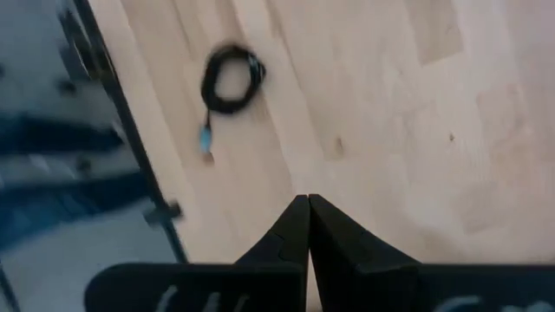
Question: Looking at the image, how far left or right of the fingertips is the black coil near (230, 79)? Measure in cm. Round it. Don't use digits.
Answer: left: seven centimetres

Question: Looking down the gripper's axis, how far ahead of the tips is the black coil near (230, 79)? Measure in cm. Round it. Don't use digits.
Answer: twenty-seven centimetres

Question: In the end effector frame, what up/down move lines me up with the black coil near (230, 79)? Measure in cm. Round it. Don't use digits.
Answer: up: two centimetres

